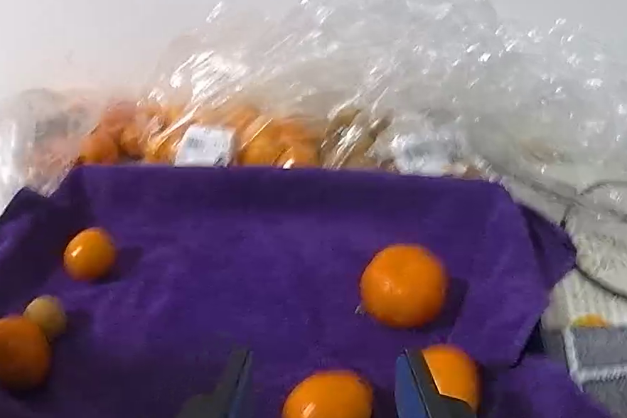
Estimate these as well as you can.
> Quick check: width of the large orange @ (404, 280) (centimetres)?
About 4.3 cm.
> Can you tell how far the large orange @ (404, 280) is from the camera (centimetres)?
Around 20.5 cm.
